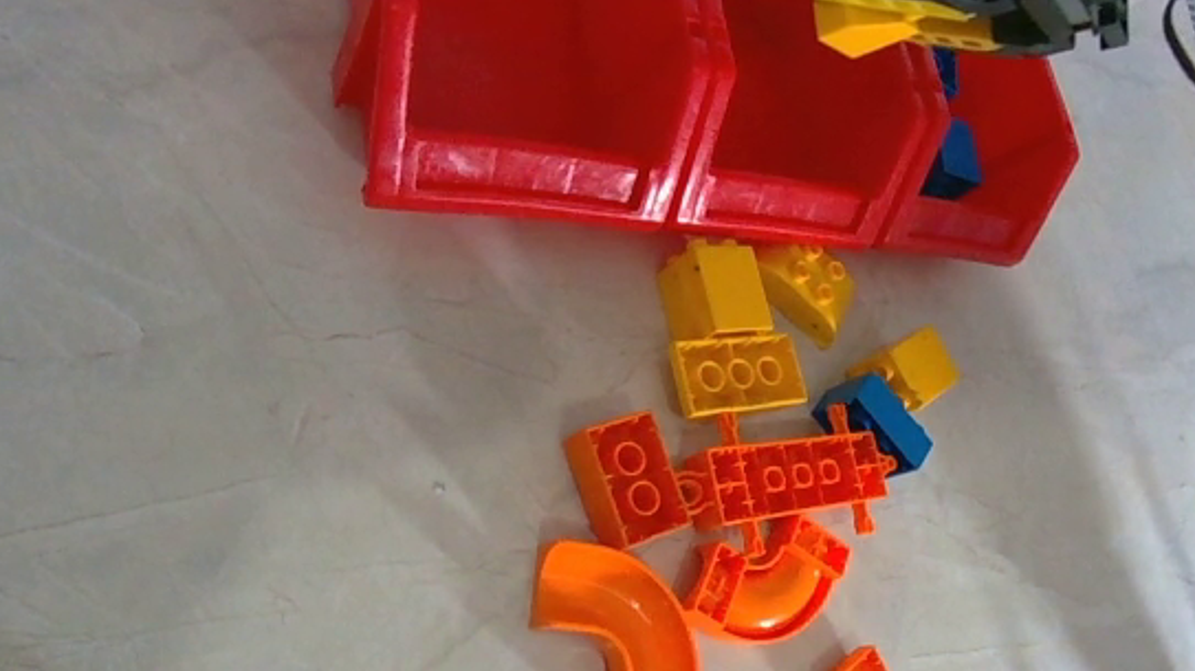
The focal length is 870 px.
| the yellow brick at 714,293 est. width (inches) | 1.7 |
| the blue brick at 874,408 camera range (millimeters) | 396 |
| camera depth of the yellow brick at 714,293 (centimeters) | 36.0 |
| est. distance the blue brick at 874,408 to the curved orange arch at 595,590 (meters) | 0.160 |
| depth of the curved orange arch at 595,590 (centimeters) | 31.9 |
